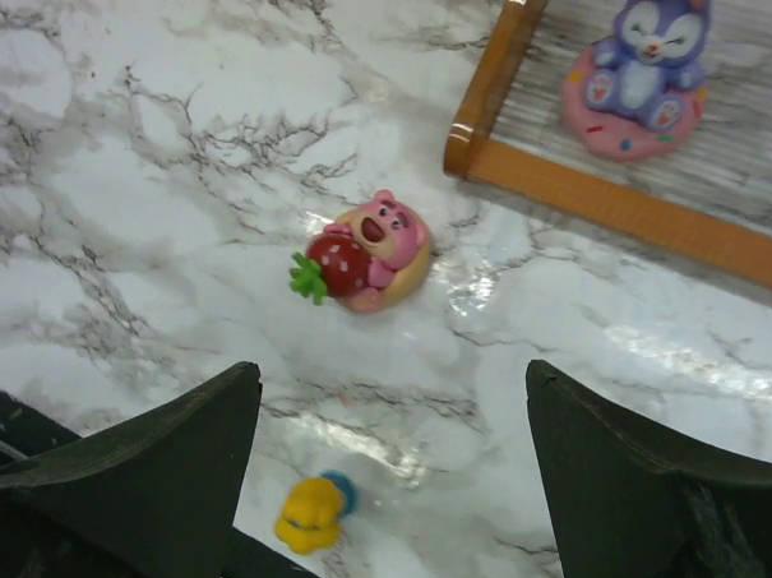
Q: Which is the shorter reach from the fingertips, the red strawberry at (333,268) or the purple bunny at (651,54)?
A: the red strawberry
